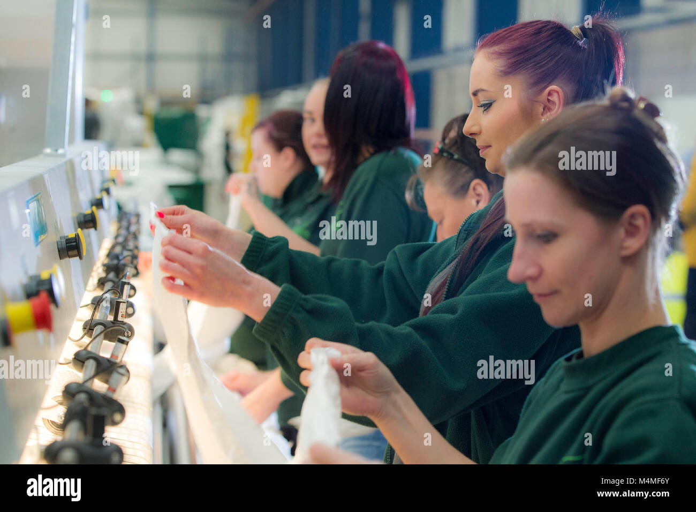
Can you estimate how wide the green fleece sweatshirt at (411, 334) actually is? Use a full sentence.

The breadth of the green fleece sweatshirt at (411, 334) is about 0.5 m.

